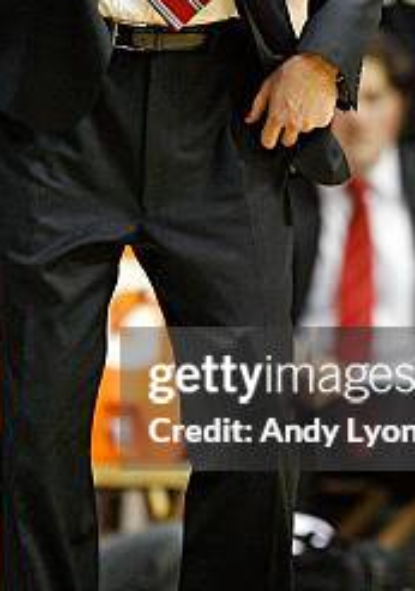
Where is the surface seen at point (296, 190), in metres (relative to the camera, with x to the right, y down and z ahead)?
(0.27, -0.31, 20.12)

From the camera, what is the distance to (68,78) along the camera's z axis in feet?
34.9

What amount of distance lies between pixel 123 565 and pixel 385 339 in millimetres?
2436

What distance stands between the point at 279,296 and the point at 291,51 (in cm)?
41

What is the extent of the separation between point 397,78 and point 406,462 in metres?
1.16

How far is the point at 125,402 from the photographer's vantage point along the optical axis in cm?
1904

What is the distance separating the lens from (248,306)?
35.8 feet

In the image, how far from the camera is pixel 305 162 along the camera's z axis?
1100 cm

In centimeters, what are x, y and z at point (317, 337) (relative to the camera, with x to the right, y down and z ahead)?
(33, 13, 1993)

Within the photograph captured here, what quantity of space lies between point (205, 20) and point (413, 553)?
10.7 meters

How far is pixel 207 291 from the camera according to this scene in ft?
35.5

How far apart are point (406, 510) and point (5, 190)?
9.87 m

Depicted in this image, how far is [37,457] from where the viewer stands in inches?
418

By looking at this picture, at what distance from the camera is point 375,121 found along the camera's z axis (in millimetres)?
20119

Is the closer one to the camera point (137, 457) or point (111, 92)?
point (111, 92)

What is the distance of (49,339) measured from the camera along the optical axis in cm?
1067

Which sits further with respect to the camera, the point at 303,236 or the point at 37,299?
the point at 303,236

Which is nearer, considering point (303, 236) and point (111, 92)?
point (111, 92)

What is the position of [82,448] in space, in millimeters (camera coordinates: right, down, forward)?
(-201, 245, 10750)

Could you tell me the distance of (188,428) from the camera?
11562mm

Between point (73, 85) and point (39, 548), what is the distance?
739mm
